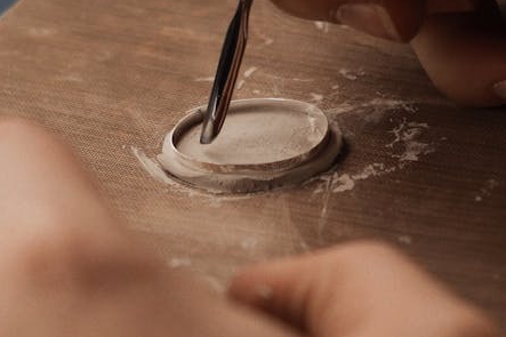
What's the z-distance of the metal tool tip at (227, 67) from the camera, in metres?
0.319 m.
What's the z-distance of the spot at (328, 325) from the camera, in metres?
0.253 m.
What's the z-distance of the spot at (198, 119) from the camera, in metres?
0.324 m.
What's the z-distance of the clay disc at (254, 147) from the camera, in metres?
0.318 m.
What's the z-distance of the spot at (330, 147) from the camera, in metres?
0.316 m.
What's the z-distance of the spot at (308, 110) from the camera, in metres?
0.324 m.
